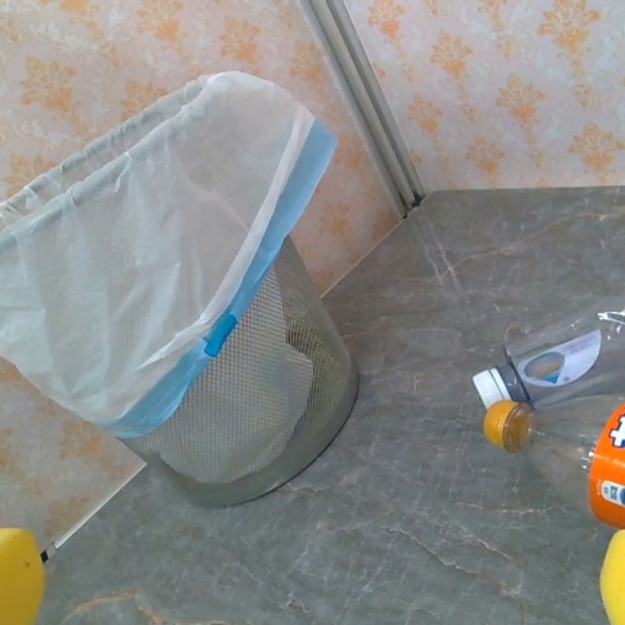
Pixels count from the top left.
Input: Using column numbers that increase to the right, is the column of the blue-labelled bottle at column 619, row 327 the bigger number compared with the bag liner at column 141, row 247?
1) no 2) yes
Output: 2
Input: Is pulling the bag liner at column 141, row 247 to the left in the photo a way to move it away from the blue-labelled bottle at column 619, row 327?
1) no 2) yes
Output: 2
